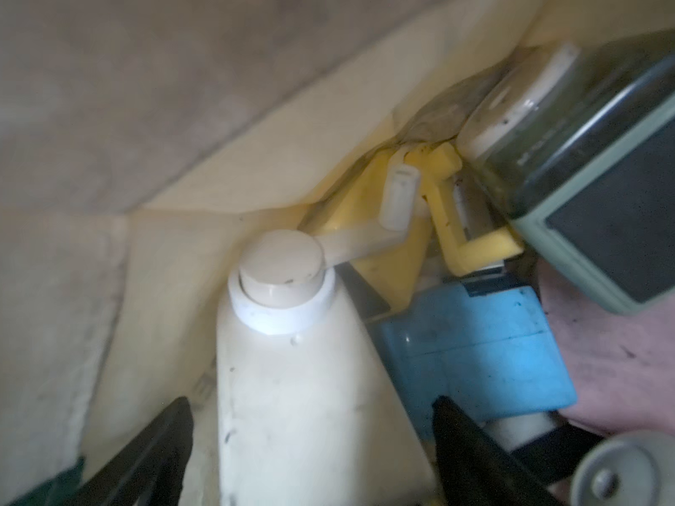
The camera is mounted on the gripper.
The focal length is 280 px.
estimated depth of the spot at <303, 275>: 8.5 centimetres
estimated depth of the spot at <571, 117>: 8.2 centimetres
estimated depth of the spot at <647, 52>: 7.3 centimetres
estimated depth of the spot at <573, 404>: 13.6 centimetres
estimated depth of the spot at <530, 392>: 12.8 centimetres
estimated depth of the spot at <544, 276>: 14.0 centimetres
